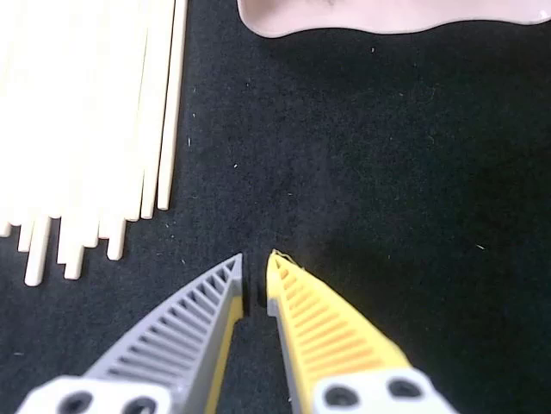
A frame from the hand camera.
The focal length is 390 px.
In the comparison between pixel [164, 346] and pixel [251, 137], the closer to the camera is pixel [164, 346].
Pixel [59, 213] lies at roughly 16.5 centimeters from the camera.
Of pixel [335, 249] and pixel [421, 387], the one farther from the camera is pixel [335, 249].
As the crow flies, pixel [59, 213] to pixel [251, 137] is 8.7 centimeters.
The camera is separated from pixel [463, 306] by 14.8 centimeters.
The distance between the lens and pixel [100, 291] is 15.7 centimeters.
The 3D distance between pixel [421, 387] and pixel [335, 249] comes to 8.4 centimeters.
